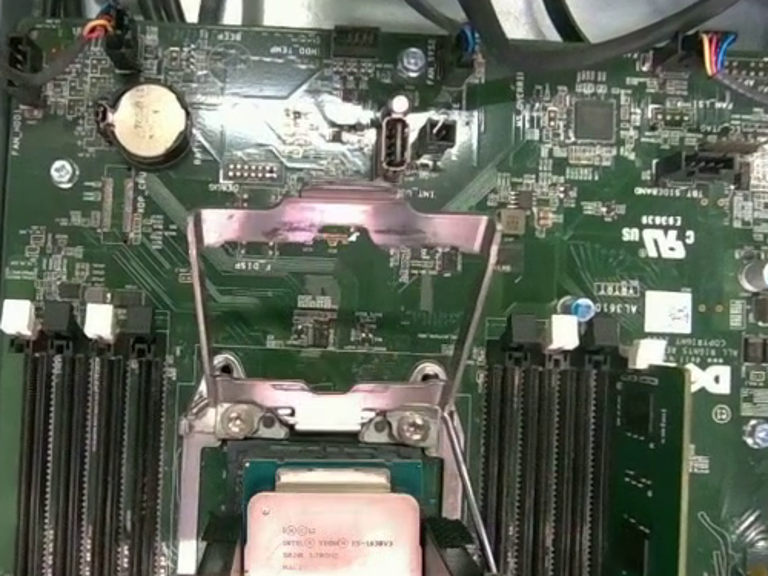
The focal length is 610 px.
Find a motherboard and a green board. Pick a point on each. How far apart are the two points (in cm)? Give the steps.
Motherboard: pixel (618, 392), depth ≈ 15.9 cm
Green board: pixel (561, 149), depth ≈ 17.0 cm
Difference across the image ≈ 6.7 cm
Depth difference = 17.0 - 15.9 = 1.1 cm
Straight-line distance = sqrt(difference across the image^2 + depth difference^2) = sqrt(6.7^2 + 1.1^2) = 6.8 cm
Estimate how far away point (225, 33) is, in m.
0.170
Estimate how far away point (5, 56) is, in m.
0.161
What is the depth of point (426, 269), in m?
0.168
